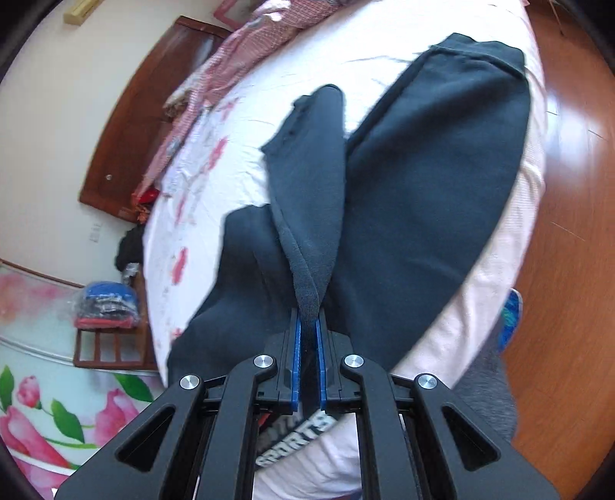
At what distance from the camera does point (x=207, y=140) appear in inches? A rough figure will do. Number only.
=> 27
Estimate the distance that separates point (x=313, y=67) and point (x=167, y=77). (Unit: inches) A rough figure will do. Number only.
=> 71
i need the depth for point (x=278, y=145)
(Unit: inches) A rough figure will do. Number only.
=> 12
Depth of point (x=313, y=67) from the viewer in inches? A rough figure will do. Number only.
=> 13
